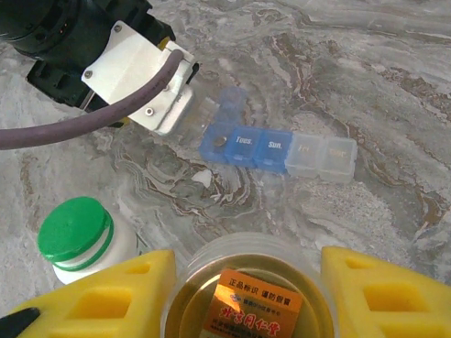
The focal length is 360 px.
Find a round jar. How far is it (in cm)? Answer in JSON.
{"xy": [82, 237], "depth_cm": 19.6}
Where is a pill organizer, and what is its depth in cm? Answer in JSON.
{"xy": [294, 154], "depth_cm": 31.8}
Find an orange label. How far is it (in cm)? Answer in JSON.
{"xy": [252, 315], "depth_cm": 7.9}
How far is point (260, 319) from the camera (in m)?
0.08
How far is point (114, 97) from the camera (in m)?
0.25
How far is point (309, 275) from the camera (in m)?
0.08
